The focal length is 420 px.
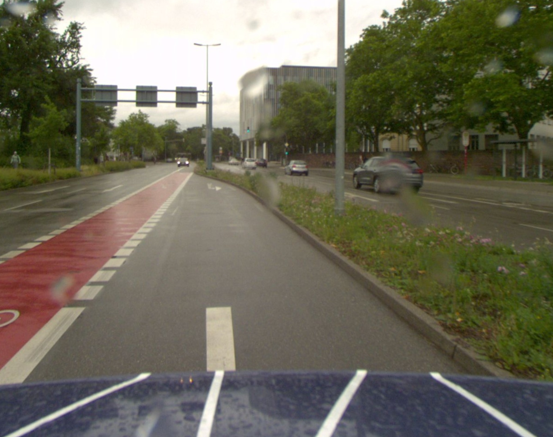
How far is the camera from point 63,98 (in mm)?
44099

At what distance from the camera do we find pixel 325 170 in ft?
175

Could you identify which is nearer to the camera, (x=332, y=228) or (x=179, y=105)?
(x=332, y=228)

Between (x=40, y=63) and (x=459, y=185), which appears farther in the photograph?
(x=40, y=63)

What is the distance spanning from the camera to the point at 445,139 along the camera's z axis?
53.6 metres

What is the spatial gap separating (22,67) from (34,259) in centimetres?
3837

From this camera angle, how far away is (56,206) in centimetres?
1422

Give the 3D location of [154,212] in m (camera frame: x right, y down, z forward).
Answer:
(-3.84, -0.20, 12.71)

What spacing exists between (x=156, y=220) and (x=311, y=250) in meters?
5.30

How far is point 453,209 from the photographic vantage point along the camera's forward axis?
48.4 feet

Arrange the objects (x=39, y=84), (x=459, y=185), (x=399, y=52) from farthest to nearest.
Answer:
(x=399, y=52), (x=39, y=84), (x=459, y=185)

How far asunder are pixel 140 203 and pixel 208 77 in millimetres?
26686

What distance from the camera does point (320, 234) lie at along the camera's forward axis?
7.91m

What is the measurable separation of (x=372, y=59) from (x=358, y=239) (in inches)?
1474

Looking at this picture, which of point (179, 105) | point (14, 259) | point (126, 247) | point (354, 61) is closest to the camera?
point (14, 259)

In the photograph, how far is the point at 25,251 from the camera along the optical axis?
7.48 metres

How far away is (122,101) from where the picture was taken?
3196 cm

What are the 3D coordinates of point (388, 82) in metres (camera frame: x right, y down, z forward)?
(10.40, -13.00, 40.41)

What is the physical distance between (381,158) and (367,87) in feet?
43.6

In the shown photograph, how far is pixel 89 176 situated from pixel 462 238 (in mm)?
30358

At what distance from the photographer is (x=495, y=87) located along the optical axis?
2953cm

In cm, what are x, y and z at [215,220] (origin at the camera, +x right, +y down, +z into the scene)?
(-166, 3, 1107)

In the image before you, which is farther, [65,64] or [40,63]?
[65,64]
